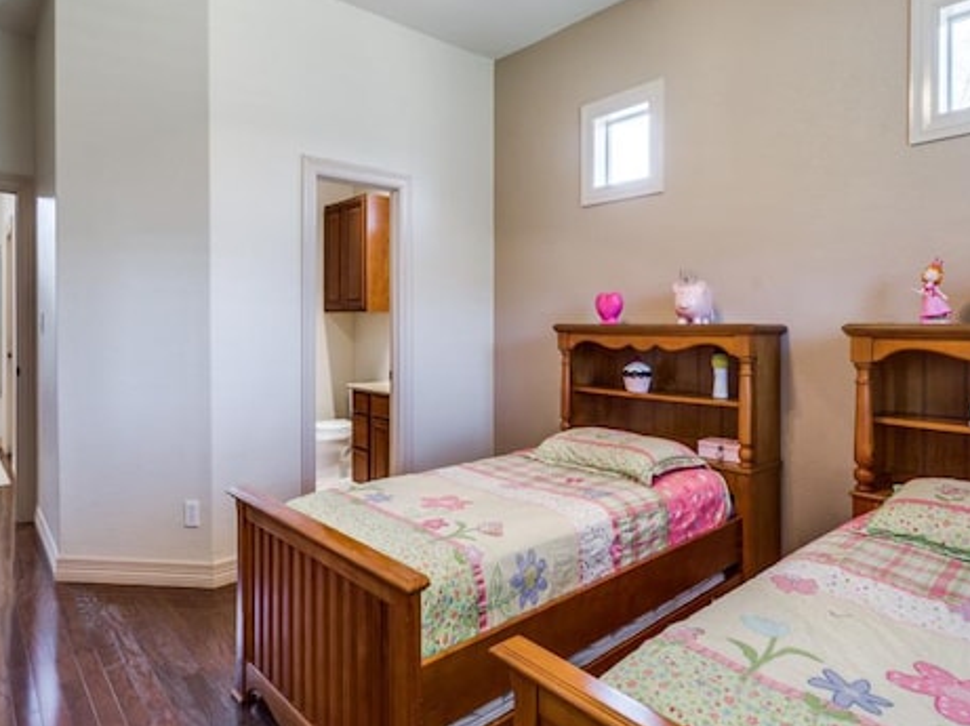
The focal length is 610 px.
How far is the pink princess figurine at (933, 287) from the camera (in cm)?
225.2
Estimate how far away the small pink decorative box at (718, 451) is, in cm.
280.9
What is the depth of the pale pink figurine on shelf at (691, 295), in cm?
299.0
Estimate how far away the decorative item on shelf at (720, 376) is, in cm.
288.5
